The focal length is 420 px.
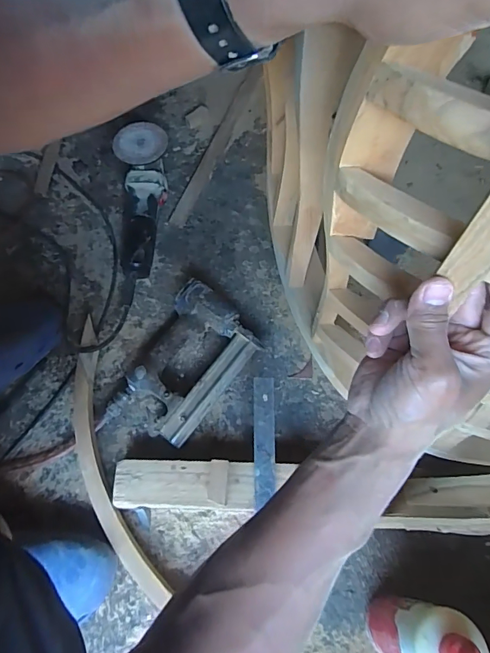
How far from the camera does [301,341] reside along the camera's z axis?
2.320 ft

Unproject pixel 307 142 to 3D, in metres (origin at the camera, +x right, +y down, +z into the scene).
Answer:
(0.057, -0.167, 0.367)

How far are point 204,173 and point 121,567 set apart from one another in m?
0.691

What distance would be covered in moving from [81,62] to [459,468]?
58.3 centimetres

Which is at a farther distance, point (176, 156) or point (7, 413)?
point (176, 156)

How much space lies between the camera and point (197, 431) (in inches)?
25.44

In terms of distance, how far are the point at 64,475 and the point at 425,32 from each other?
0.661 meters

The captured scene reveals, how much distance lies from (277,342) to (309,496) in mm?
422

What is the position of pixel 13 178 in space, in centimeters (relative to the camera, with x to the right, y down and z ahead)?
(-48.0, -30.7, 84.6)

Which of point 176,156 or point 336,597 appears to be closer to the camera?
point 336,597

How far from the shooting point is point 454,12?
0.127 m

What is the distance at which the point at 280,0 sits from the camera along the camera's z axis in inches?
5.68

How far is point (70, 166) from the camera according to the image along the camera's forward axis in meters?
0.853

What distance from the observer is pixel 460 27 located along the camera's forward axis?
133 mm

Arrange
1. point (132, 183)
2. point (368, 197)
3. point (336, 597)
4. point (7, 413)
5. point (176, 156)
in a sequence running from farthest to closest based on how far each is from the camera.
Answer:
point (176, 156)
point (132, 183)
point (7, 413)
point (336, 597)
point (368, 197)

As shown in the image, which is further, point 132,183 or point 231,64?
point 132,183

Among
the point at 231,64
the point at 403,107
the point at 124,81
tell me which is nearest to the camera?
the point at 231,64

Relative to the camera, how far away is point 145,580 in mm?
548

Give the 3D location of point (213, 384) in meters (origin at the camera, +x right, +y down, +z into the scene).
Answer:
(-0.048, 0.086, 0.649)

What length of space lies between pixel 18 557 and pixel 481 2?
0.307 metres

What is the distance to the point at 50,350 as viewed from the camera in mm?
685

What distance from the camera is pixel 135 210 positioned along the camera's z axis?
0.739 m

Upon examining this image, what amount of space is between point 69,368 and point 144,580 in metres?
0.325
